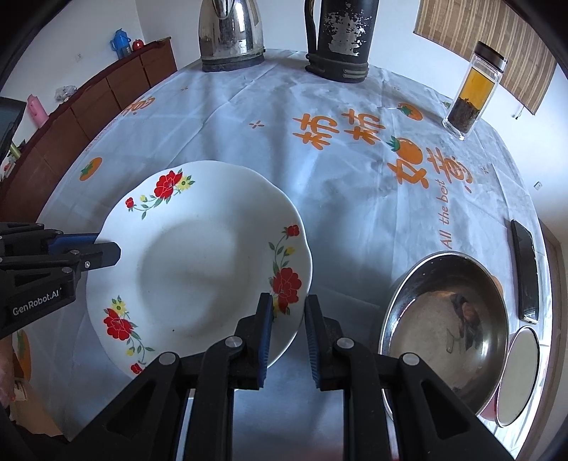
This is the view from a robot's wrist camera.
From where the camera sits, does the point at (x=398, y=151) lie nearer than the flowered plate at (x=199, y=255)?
nope
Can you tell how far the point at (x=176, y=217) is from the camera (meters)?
about 0.169 meters
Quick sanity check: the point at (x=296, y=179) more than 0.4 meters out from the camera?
nope
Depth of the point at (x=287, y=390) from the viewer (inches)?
about 5.2 inches
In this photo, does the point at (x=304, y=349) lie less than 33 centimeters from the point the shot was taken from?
yep
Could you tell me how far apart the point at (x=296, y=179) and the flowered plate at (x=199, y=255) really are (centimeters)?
about 12.0 centimeters
